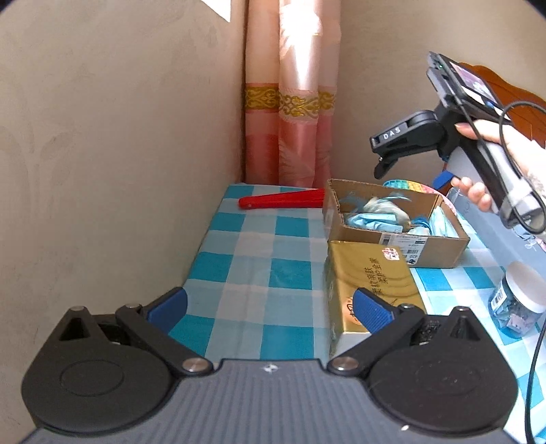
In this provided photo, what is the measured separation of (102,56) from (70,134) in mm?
61

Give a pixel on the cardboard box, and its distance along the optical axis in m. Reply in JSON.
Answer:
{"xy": [426, 248], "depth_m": 0.323}

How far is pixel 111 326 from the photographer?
0.261 feet

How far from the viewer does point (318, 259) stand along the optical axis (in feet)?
1.206

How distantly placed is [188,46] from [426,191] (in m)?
0.612

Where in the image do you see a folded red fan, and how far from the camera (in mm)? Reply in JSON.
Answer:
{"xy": [283, 198], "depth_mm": 487}

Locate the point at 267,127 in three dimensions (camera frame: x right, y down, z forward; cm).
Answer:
(-0.8, -26.3, 61.8)

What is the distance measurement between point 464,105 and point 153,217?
0.308m

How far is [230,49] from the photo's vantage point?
420mm

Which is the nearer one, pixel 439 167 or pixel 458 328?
pixel 458 328

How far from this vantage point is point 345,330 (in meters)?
0.199

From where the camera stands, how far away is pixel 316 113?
52.5cm

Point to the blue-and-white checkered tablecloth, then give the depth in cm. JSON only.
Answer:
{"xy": [253, 253], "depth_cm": 37.5}

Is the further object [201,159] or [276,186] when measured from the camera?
[276,186]

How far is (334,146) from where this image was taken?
1.150 m

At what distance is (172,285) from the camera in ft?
0.932

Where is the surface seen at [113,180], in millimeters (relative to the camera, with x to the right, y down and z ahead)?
(-115, -36, 159)

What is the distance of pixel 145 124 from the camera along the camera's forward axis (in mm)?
191

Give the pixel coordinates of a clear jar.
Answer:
(520, 301)

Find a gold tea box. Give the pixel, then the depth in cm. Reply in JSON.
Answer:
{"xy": [372, 276], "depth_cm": 25.1}

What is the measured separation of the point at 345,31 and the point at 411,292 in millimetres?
1142

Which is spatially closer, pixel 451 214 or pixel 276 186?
pixel 451 214
